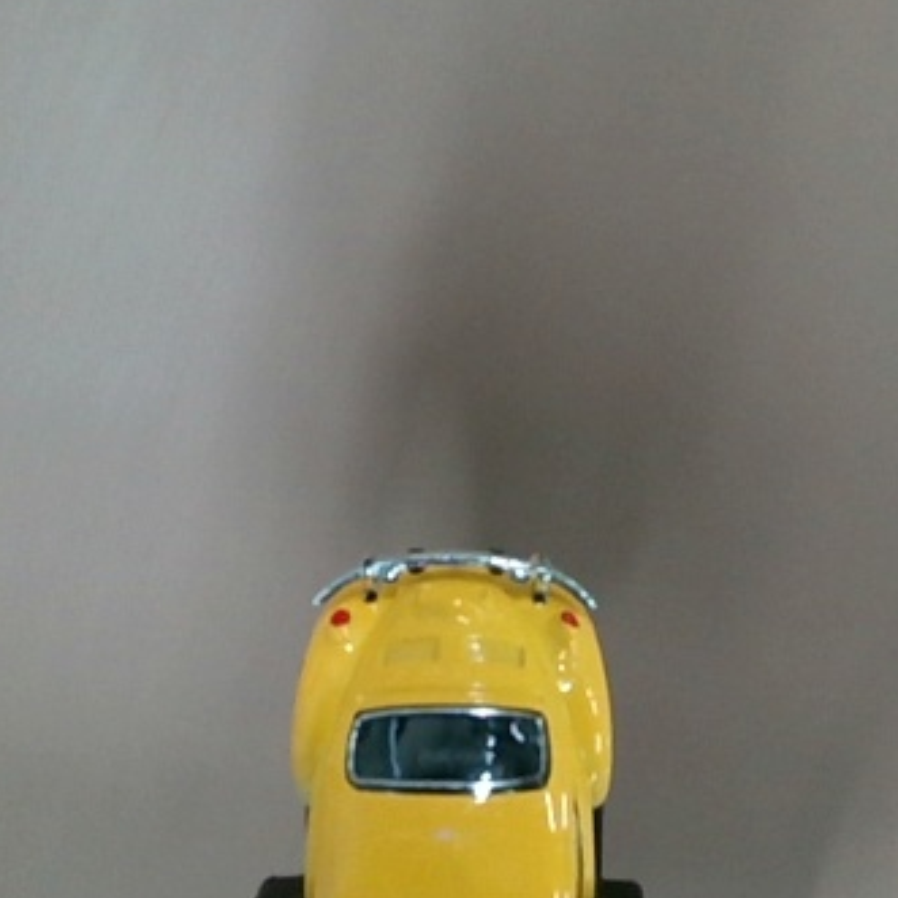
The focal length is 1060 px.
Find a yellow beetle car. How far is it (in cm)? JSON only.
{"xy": [449, 739], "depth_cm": 13.5}
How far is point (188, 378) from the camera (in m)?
0.29
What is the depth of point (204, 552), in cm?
30.4
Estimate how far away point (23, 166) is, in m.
0.26
